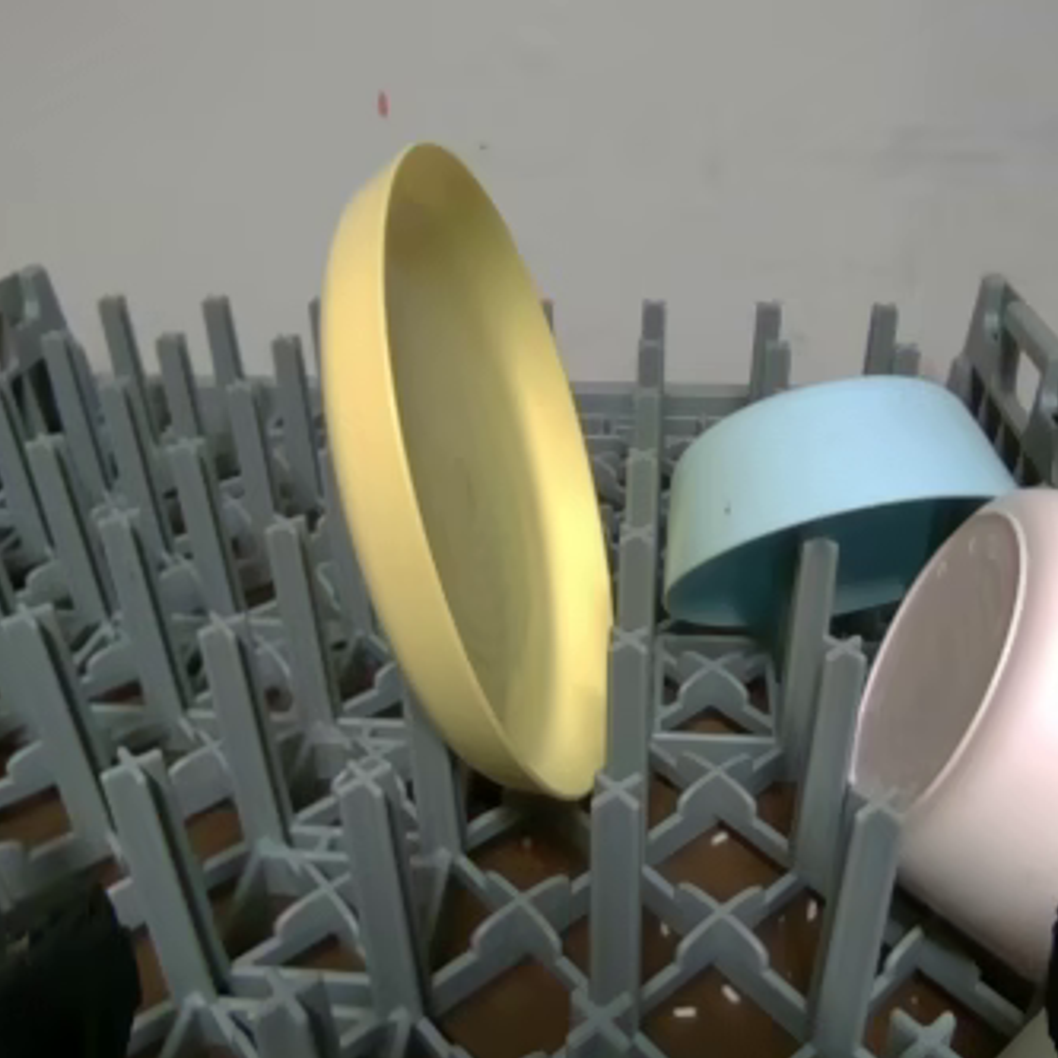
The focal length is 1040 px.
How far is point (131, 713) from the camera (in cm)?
35.8
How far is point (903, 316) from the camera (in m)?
0.569
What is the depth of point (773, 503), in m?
0.300
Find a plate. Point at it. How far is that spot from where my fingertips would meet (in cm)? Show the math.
Where the fingertips would meet: pixel (566, 938), depth ≈ 9.5 cm
Plate: pixel (474, 506), depth ≈ 32.9 cm
Forward = object depth - fingertip depth = 32.9 - 9.5 = 23.4 cm
Right of the fingertips ≈ -3.1 cm
Down from the fingertips ≈ -5.5 cm
Total distance = sqrt(forward^2 + right^2 + down^2) = sqrt(23.4^2 + (-3.1)^2 + (-5.5)^2) = 24.2 cm
